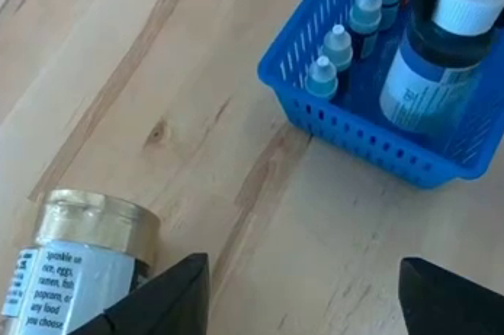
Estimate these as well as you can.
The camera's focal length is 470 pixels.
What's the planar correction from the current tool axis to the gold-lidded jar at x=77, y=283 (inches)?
Go 3.4 inches to the left and 1.7 inches down.
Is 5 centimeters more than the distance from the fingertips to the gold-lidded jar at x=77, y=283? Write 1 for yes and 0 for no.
0
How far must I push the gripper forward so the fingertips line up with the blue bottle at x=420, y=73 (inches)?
4.2 inches in the pointing direction.
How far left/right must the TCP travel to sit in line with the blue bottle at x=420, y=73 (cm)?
Best guess: 5.6 centimeters to the right.
